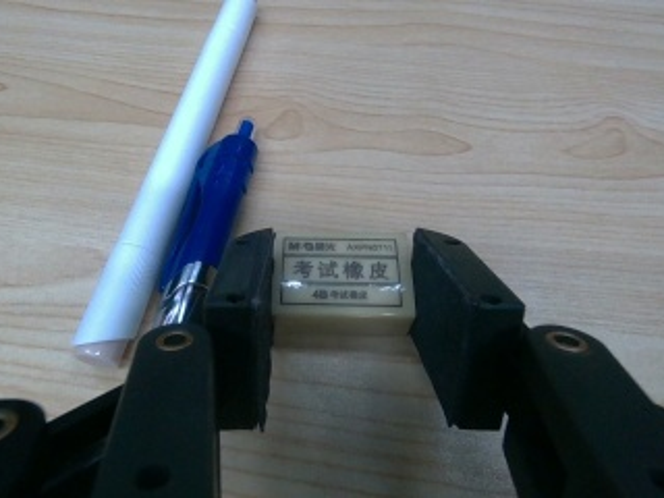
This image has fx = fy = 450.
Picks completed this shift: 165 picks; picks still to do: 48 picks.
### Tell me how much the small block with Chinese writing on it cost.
Can't tell from the photo

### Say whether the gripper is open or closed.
The gripper is partly open, with its jaws closed on an object between them.

### For this image, determine the depth of the spot at (x=88, y=281). Give it in inches. Just the number.
4.5

### Between the white pen located at (x=171, y=177) and the eraser located at (x=341, y=283), what's closest to the camera?
eraser

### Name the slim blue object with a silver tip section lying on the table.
A blue pen

### Which is the more distant of the spot at (x=513, y=268) and the spot at (x=225, y=474)?
spot at (x=513, y=268)

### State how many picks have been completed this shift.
165 picks have been completed this shift.

